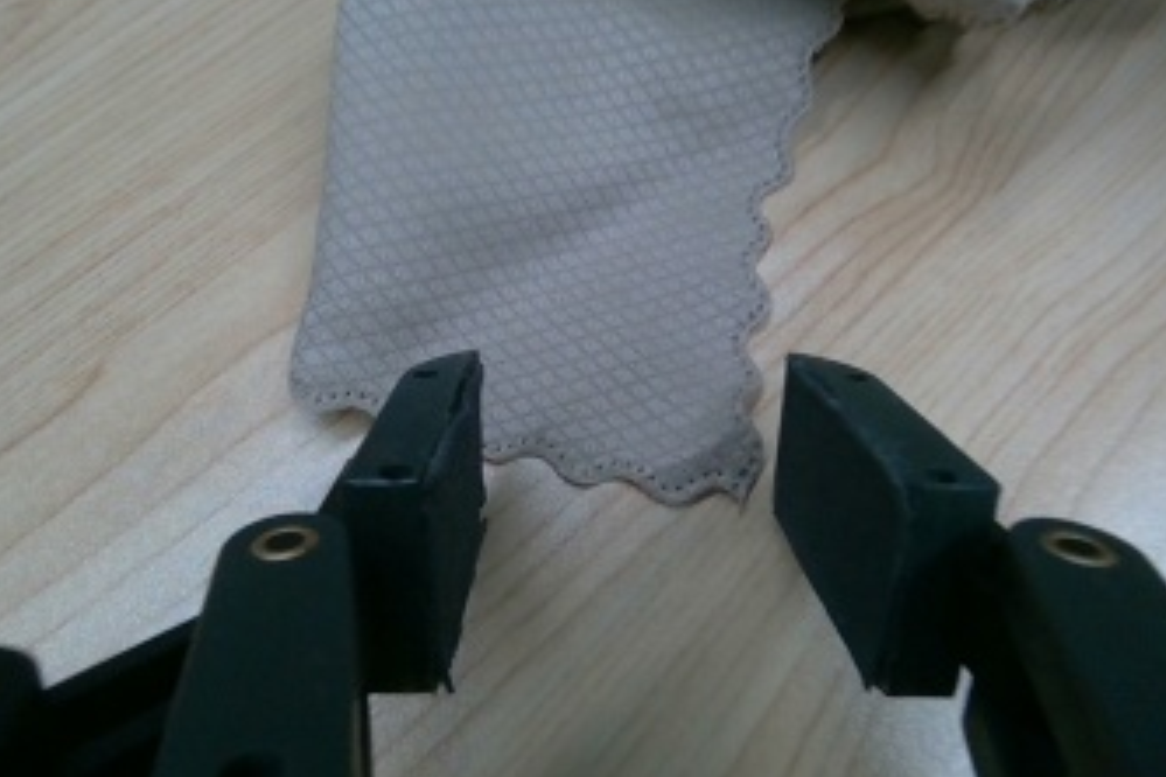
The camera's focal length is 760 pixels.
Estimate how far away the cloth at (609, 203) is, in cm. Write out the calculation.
Actual size ≈ 6.6 cm
Edge pixels: (329, 147), (765, 234)
Size in pixels = √((765 - 329)² + (234 - 147)²) = 445 px
Distance from the camera = focal length · actual size / size in pixels = 760 · 6.6 / 445 = 11.3 cm
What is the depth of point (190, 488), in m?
0.116
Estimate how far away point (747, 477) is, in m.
0.111
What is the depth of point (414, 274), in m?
0.103
